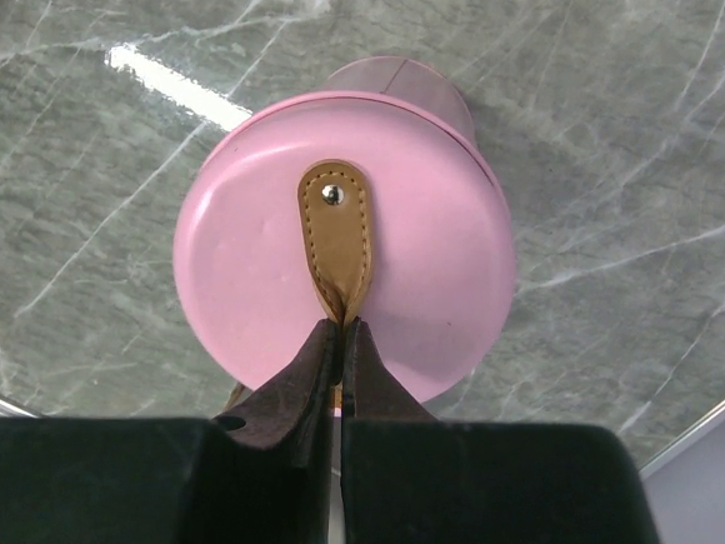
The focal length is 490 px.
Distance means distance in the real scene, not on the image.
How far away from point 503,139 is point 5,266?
1.251 feet

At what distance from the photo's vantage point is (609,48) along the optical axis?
25.6 cm

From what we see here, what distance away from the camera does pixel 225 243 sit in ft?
0.451

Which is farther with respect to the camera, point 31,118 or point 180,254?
point 31,118

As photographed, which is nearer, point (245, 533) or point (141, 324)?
point (245, 533)

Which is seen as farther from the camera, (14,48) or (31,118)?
(31,118)

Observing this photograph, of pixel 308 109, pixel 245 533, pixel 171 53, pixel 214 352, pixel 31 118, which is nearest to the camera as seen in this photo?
pixel 245 533

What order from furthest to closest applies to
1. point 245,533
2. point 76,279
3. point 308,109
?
1. point 76,279
2. point 308,109
3. point 245,533

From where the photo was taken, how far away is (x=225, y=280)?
0.144 meters

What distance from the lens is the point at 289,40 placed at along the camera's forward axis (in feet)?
0.902

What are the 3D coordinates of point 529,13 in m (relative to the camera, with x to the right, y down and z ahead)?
(0.087, -0.135, 0.253)

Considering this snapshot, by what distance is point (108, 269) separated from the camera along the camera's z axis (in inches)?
14.49

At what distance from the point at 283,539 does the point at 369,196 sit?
0.274 ft

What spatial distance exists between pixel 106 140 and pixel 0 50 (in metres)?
0.079

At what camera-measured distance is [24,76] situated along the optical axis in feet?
1.004

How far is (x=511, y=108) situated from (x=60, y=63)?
0.898 feet

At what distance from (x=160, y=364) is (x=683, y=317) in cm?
39.1

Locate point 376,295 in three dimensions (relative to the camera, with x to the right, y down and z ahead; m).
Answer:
(0.004, 0.007, 0.142)

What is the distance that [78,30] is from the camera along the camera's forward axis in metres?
0.288

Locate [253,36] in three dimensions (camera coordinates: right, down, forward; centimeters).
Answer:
(-6.2, -13.3, 27.7)

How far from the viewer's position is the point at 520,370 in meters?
0.360

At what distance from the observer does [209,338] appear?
0.507ft

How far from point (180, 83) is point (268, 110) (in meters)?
0.196
